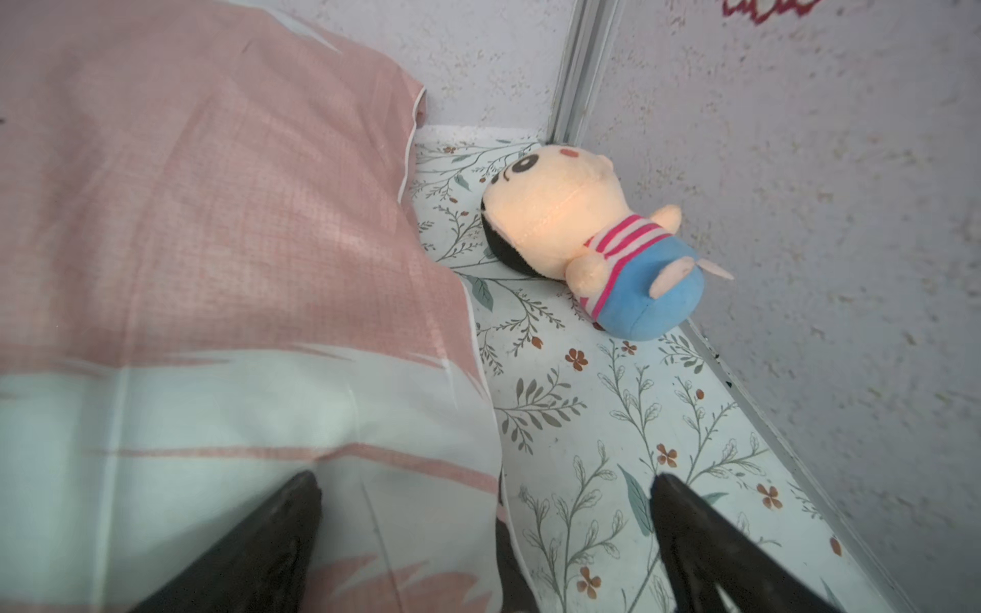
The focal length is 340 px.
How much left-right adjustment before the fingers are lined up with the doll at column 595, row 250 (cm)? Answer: right by 7.3 cm
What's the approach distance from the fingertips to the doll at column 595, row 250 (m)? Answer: 0.165 m
